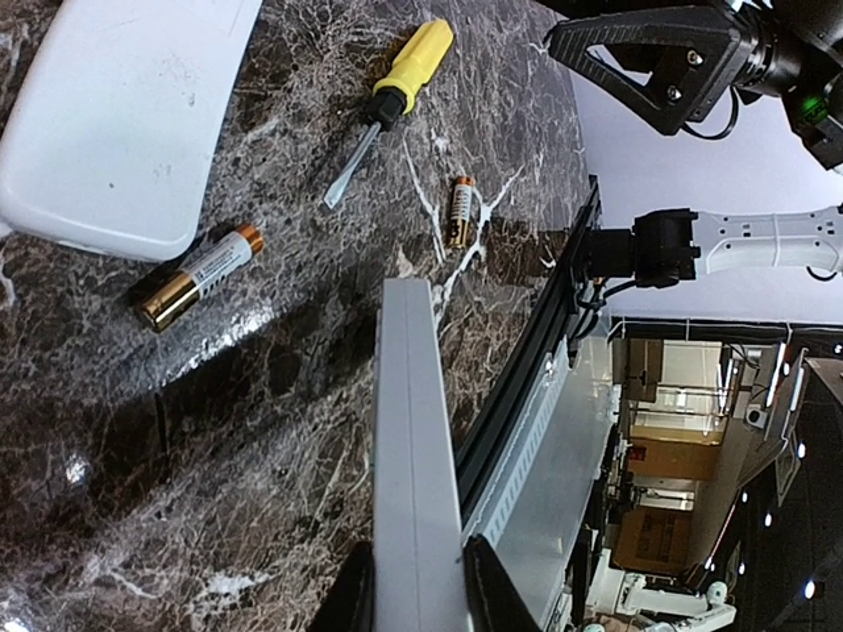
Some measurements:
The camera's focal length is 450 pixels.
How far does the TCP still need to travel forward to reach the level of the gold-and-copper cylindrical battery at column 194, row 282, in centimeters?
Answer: 4.2 cm
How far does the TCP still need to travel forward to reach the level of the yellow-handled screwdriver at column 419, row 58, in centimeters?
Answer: 16.0 cm
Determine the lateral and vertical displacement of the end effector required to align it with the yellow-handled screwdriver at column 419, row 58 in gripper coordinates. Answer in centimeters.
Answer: 0.1 cm right and 12.2 cm up
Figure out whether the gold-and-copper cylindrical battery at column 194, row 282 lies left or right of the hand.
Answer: left
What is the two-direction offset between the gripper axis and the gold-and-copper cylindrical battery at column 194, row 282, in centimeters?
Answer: 6.0 cm left and 5.1 cm up
